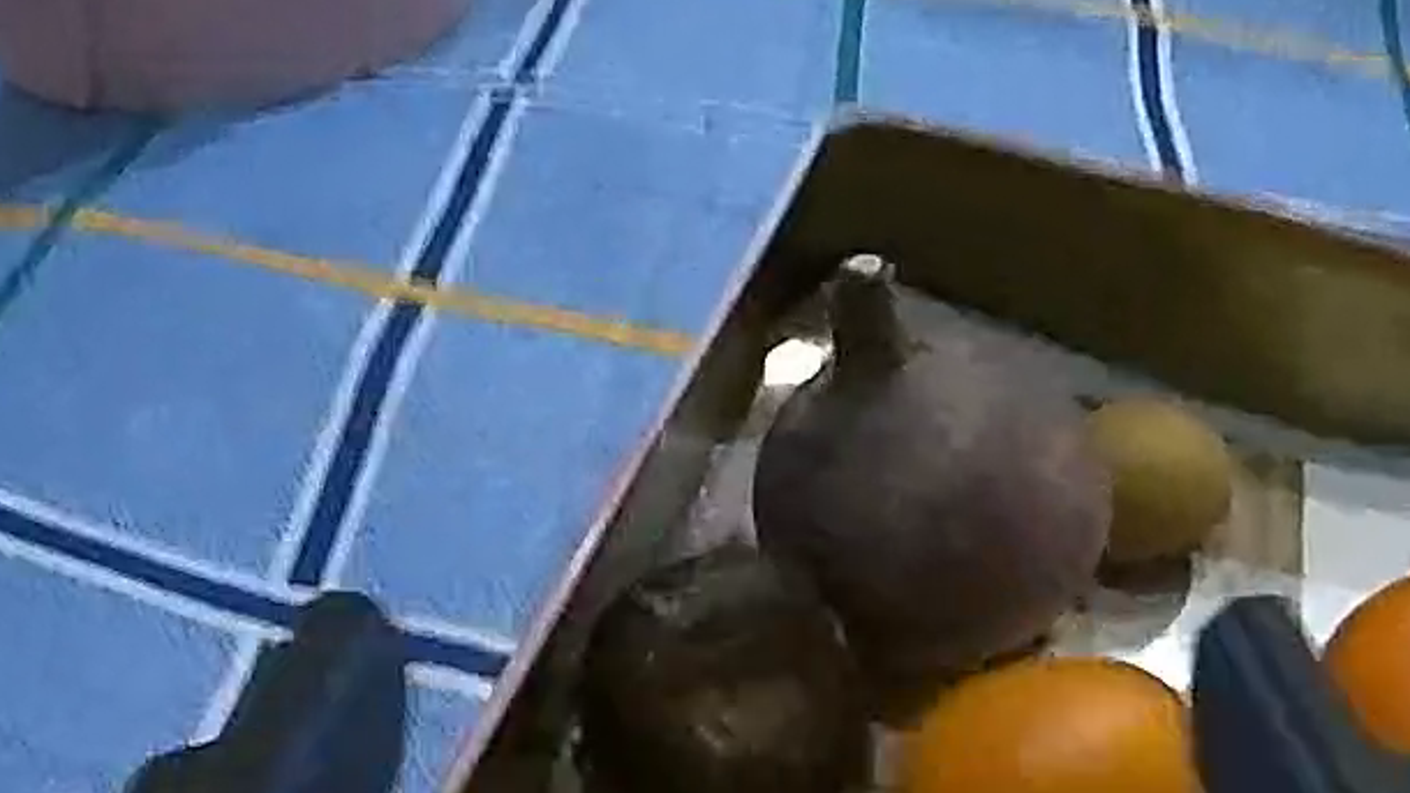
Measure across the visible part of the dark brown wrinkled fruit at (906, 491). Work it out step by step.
Physical size ≈ 4.7 cm
Edges: (783, 405), (1068, 606)
Size in pixels = √((1068 - 783)² + (606 - 405)²) = 349 px
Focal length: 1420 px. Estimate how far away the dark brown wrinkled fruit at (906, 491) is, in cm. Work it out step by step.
Distance from the camera = focal length × physical size / size in pixels = 1420 × 4.7 / 349 = 19.1 cm
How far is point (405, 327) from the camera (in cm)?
25.0
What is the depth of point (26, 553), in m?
0.193
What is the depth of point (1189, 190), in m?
0.235
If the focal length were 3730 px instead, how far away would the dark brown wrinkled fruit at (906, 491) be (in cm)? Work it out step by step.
Distance from the camera = focal length × physical size / size in pixels = 3730 × 4.7 / 349 = 50.2 cm
